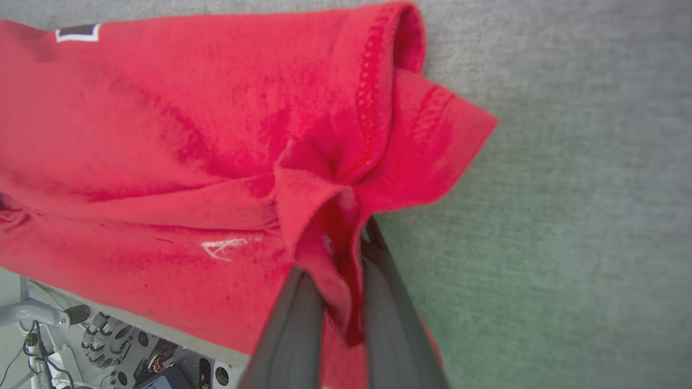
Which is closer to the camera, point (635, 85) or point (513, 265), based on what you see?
point (635, 85)

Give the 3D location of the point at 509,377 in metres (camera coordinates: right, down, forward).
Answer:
(0.053, 0.059, 0.087)

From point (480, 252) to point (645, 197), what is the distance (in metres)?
0.042

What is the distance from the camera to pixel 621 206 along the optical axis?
69 mm

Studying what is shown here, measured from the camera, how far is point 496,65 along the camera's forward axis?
76 mm

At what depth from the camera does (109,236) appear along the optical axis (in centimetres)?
13.2

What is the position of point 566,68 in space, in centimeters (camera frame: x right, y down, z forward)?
(5.7, -3.3, 6.9)

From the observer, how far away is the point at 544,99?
0.240 ft

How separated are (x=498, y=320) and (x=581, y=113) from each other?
0.212 ft

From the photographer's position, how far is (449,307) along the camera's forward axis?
9.2 centimetres

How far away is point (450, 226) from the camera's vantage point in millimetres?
88

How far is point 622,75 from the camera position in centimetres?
6.3

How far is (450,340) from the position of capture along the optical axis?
0.093 meters

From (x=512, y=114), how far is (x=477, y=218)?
3.2 cm

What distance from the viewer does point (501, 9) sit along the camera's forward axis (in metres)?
0.073

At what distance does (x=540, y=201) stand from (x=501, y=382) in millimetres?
61

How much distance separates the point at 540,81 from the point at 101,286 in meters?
0.207

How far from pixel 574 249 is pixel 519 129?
0.122ft

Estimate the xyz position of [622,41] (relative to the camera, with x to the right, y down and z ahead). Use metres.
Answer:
(0.065, -0.036, 0.061)
